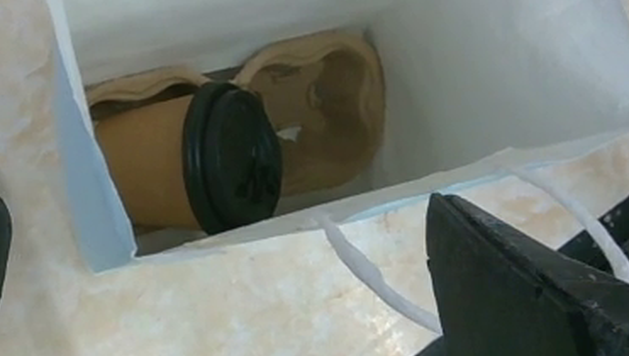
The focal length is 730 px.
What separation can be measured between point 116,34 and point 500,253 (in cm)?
27.8

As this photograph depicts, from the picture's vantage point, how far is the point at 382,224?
54.9cm

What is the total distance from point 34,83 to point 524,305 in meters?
0.44

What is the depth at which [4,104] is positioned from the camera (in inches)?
18.45

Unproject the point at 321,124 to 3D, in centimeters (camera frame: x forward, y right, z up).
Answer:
(52.3, 0.3, 3.8)

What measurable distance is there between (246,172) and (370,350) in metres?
0.19

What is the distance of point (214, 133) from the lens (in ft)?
1.26

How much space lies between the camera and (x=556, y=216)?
599mm

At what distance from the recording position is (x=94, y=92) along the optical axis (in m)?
0.41

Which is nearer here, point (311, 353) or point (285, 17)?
point (285, 17)

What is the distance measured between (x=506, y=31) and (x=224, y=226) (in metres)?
0.17

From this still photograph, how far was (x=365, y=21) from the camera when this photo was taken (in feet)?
1.53

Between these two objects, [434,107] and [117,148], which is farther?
[434,107]

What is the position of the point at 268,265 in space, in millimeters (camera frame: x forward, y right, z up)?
(516, -33, -60)

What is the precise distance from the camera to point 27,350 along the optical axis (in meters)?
0.46

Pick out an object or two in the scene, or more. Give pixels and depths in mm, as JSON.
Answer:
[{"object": "kraft carrier", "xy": [334, 94], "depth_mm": 509}, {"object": "lidded takeout coffee cup", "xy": [189, 156], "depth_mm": 379}]

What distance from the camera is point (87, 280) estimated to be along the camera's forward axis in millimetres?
473

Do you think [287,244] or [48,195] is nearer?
[48,195]
